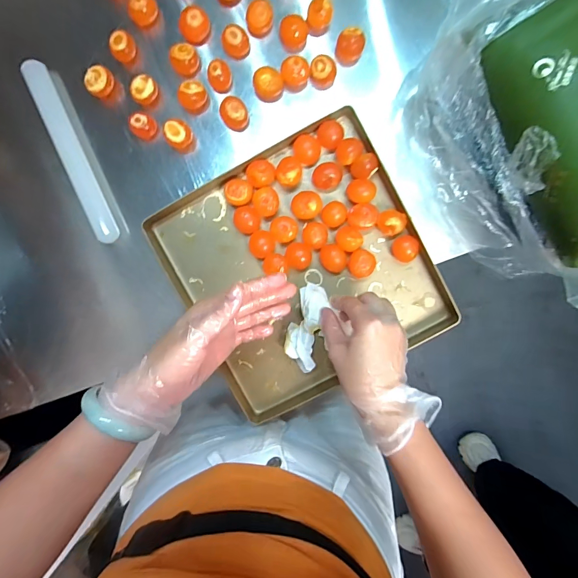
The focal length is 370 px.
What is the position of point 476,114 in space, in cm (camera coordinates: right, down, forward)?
(17.6, -16.4, 34.2)

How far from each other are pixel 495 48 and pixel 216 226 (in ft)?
1.079

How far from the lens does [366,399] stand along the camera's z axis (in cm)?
32.4

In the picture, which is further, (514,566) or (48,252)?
(48,252)

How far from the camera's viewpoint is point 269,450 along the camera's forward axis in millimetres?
391

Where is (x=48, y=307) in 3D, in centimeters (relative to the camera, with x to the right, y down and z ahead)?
(-56.5, 4.2, 85.9)

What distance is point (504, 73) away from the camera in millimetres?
320

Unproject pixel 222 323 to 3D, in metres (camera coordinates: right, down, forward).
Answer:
(-0.051, 0.026, 0.280)

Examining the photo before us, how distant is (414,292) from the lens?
0.447m

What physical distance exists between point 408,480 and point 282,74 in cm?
43.1

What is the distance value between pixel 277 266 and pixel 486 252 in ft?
0.812

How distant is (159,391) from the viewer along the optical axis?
0.274m

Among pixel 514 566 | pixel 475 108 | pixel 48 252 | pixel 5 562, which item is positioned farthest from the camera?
pixel 48 252

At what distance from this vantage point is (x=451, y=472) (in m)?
0.307

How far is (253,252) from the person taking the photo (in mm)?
438

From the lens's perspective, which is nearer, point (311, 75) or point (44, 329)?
point (311, 75)

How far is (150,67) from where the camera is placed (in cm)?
44.1

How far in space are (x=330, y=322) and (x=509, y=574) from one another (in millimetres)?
237

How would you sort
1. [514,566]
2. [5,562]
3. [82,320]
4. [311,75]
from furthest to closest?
[82,320]
[311,75]
[514,566]
[5,562]

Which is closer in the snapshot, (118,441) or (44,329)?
(118,441)

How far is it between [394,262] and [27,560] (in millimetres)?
430

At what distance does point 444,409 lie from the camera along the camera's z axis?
137.2cm

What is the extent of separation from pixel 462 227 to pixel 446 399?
113.1 centimetres
